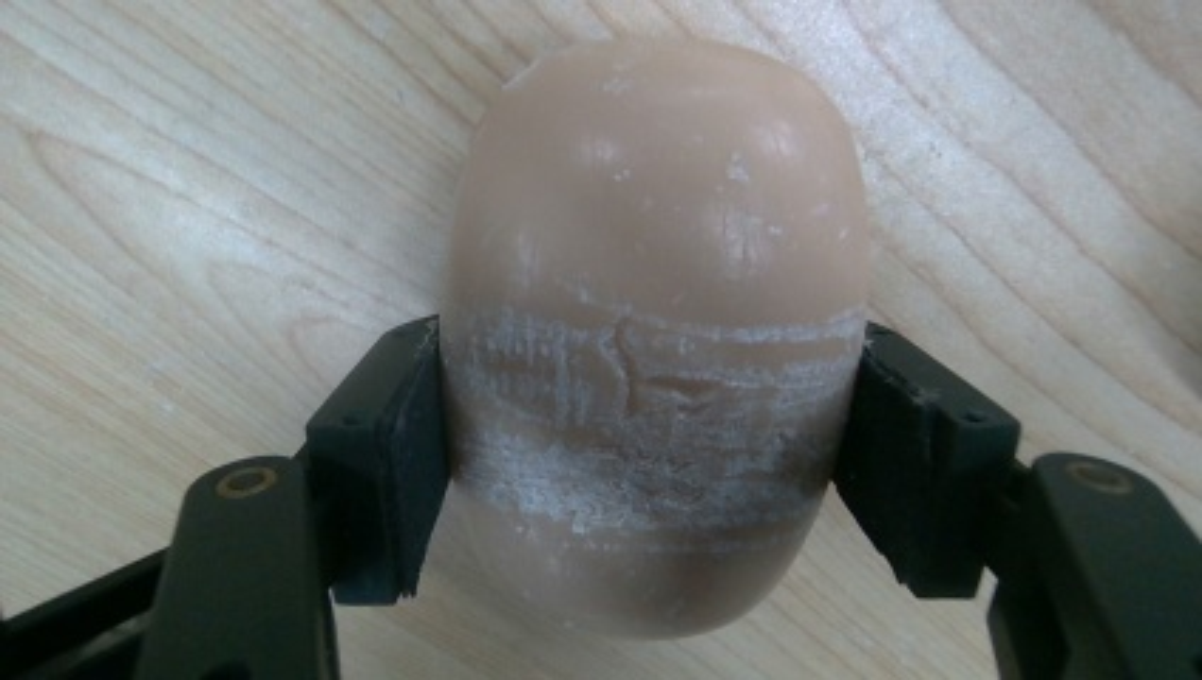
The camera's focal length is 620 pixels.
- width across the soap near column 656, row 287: 5.2 cm
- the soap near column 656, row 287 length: 7.5 cm
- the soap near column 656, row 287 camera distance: 6.6 cm
